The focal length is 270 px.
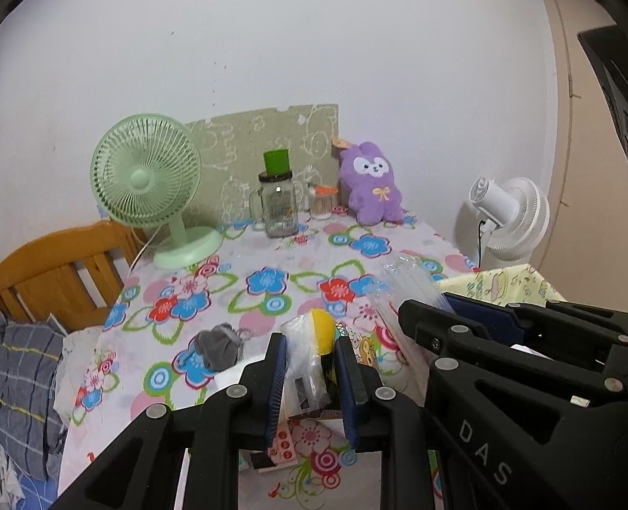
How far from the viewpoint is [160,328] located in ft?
1.17

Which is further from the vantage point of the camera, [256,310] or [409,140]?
[409,140]

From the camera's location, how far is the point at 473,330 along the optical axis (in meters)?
0.08

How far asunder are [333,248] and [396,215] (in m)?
0.20

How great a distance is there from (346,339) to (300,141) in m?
0.61

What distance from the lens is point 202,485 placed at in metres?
0.04

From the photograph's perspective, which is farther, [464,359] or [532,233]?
[532,233]

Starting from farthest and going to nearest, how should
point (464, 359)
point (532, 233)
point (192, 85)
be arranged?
point (532, 233)
point (192, 85)
point (464, 359)

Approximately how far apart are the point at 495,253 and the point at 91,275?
4.207 feet

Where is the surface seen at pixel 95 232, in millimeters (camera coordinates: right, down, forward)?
(-597, -75, 542)

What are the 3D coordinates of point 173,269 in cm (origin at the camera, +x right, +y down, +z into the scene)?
(-29.8, 2.7, 50.5)

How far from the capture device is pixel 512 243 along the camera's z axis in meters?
0.64

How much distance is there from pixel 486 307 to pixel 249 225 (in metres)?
0.61

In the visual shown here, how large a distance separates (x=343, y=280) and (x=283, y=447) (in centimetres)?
28.4

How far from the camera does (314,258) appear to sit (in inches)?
19.71

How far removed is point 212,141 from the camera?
1.877ft

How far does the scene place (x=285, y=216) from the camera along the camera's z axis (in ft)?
1.83

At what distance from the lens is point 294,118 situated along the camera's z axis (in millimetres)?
593

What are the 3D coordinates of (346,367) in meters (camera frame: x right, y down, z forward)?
(0.012, 0.040, 0.088)

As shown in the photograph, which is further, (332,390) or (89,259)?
(89,259)

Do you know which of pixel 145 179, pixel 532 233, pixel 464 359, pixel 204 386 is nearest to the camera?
pixel 464 359

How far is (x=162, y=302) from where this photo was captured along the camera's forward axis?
1.355ft

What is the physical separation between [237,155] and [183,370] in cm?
50.6
